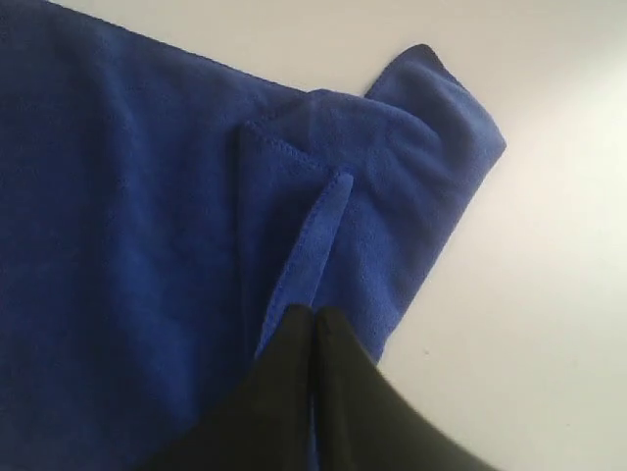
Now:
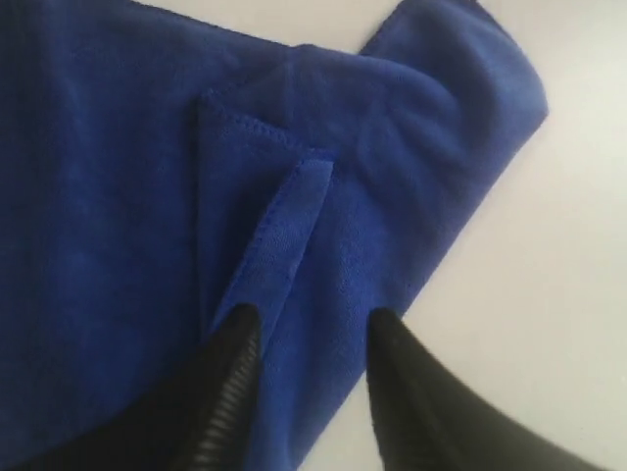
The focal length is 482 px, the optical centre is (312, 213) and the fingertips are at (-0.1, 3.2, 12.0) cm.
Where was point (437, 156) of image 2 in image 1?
[427, 176]
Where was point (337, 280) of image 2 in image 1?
[357, 274]
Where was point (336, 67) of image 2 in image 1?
[350, 105]
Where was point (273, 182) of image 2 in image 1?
[309, 193]
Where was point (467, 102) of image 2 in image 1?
[446, 136]
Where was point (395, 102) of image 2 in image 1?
[393, 135]
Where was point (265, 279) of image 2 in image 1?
[306, 273]
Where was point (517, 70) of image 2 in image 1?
[480, 116]
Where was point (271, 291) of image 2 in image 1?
[308, 284]
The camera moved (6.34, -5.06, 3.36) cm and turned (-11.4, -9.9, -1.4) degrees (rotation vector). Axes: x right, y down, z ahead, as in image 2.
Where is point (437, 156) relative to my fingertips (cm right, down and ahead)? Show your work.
Match in image 1: (427, 176)
Lens distortion: small
With the camera's turn undone = (427, 176) rotated by (11.4, 9.9, 1.4) degrees = (528, 75)
Parallax in x = 528 - 437 = 91 px
Pixels from centre = 528 - 312 = 216 px
Depth = (focal length * move right - pixels from centre * move ahead) / parallax = (482 * 6.34 - 216 * 3.36) / 91 = (3055.88 - 725.76) / 91 = 2330.12 / 91 = 25.6 cm
Right of the camera = (x - centre x) * depth / focal length = (437 - 312) * 25.6 / 482 = 6.6 cm
Down from the camera = (y - centre y) * depth / focal length = (156 - 213) * 25.6 / 482 = -3.0 cm
From the fingertips = (right, down, depth) - fingertips = (6.6, -3.0, 25.6) - (-0.1, 3.2, 12.0) = (6.7, -6.2, 13.6) cm
If I closed now, would that point be between the fingertips? no
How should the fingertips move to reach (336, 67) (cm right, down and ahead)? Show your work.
Match in image 1: (350, 105)
Lens distortion: small
With the camera's turn undone = (350, 105) rotated by (11.4, 9.9, 1.4) degrees = (446, -5)
Parallax in x = 446 - 336 = 110 px
Pixels from centre = 446 - 312 = 134 px
Depth = (focal length * move right - pixels from centre * move ahead) / parallax = (482 * 6.34 - 134 * 3.36) / 110 = (3055.88 - 450.24) / 110 = 2605.64 / 110 = 23.7 cm
Right of the camera = (x - centre x) * depth / focal length = (336 - 312) * 23.7 / 482 = 1.2 cm
Down from the camera = (y - centre y) * depth / focal length = (67 - 213) * 23.7 / 482 = -7.2 cm
From the fingertips = (right, down, depth) - fingertips = (1.2, -7.2, 23.7) - (-0.1, 3.2, 12.0) = (1.3, -10.4, 11.7) cm
If I closed now, would that point be between the fingertips? no
